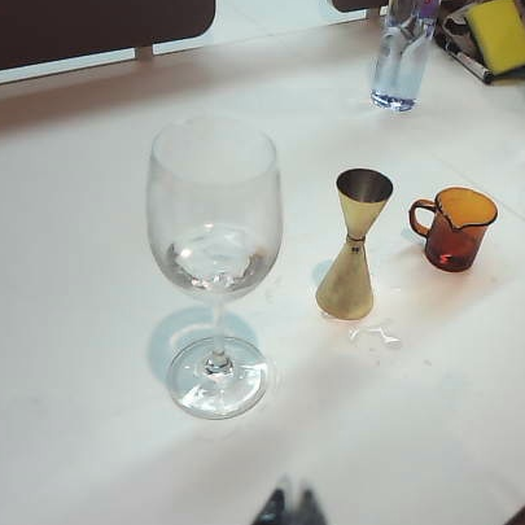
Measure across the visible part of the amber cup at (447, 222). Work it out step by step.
Actual size ≈ 7.5 cm
Opposite edges: (429, 258), (466, 188)
Apparent size = √((466 - 429)² + (258 - 188)²) = 79 px
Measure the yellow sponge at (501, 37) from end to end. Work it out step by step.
Actual size ≈ 10.1 cm
Opposite edges: (486, 3), (514, 68)
Apparent size = √((514 - 486)² + (68 - 3)²) = 71 px
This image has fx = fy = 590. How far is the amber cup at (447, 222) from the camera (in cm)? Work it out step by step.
Distance from the camera = focal length × actual size / apparent size = 590 × 7.5 / 79 = 56.0 cm
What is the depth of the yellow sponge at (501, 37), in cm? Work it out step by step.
Distance from the camera = focal length × actual size / apparent size = 590 × 10.1 / 71 = 83.9 cm
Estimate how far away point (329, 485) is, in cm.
39.7
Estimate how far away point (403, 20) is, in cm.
69.9
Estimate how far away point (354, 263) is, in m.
0.48
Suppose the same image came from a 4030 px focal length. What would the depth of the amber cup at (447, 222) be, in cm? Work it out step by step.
Distance from the camera = focal length × actual size / apparent size = 4030 × 7.5 / 79 = 382.6 cm
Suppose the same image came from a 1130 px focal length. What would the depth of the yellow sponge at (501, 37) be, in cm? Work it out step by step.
Distance from the camera = focal length × actual size / apparent size = 1130 × 10.1 / 71 = 160.7 cm
